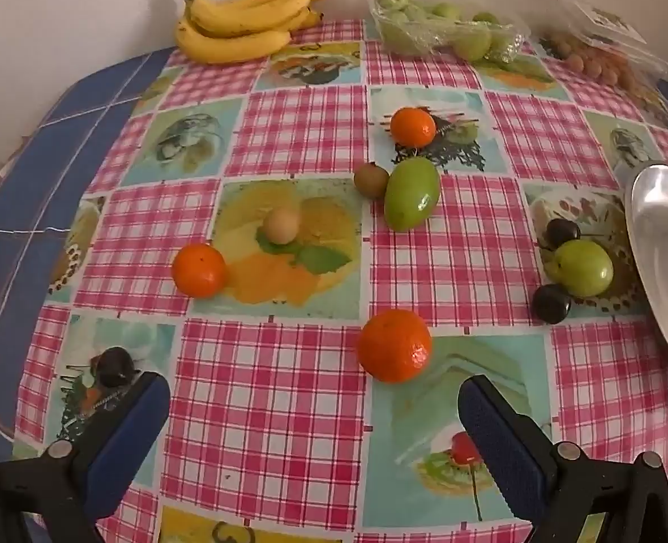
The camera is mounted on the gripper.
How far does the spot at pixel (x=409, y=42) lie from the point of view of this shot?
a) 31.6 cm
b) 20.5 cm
a
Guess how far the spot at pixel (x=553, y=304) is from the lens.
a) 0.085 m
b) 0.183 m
b
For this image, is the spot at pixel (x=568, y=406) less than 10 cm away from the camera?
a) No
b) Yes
a
